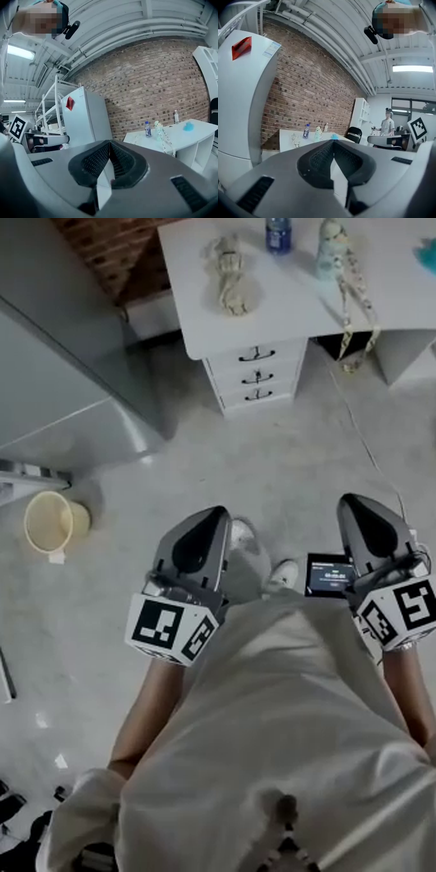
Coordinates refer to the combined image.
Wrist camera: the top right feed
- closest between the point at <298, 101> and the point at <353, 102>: the point at <298, 101>
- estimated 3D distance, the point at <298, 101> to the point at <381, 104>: 310 centimetres
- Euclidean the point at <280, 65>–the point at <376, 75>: 271 centimetres
